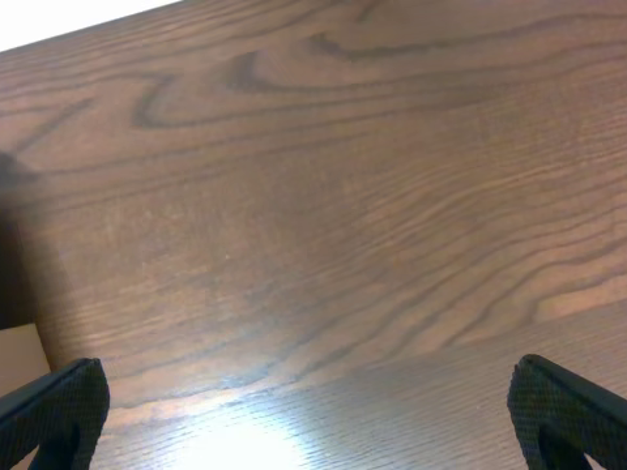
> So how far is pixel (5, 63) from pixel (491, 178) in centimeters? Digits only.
43.4
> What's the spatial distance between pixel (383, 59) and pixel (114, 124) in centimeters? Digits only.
23.9
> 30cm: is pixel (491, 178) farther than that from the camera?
yes
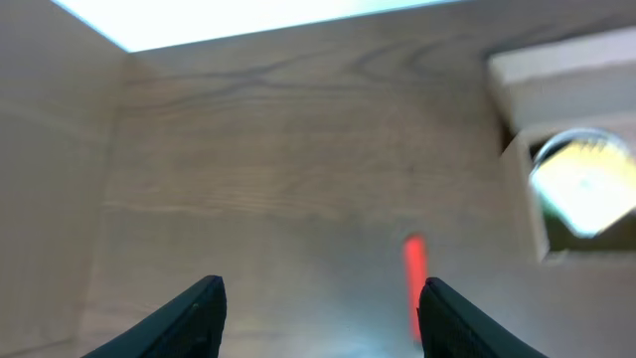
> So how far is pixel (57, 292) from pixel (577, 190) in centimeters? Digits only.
81.4
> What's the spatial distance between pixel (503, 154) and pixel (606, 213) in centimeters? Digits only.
13.8
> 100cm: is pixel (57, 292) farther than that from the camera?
no
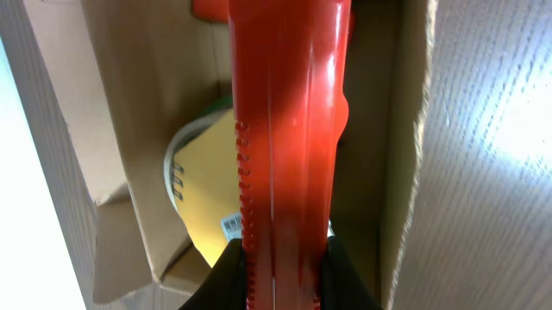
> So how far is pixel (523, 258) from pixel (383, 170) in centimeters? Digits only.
11.4
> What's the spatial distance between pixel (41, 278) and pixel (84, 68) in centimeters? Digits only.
31.1
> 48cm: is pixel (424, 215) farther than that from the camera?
no
